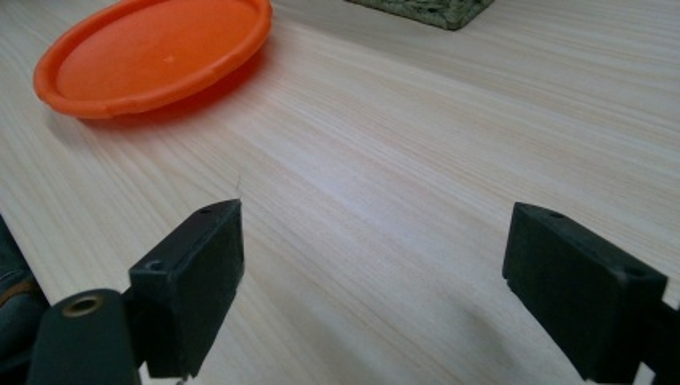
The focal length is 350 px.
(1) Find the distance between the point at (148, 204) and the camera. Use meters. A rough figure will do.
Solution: 0.17 m
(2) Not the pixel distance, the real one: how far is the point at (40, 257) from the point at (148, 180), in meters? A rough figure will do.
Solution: 0.06 m
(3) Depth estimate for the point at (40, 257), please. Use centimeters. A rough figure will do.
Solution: 16 cm
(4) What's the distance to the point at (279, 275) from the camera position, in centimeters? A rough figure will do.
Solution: 14 cm
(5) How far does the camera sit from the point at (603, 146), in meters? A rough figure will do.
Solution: 0.15 m
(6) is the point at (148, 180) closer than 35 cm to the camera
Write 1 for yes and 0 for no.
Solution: 1
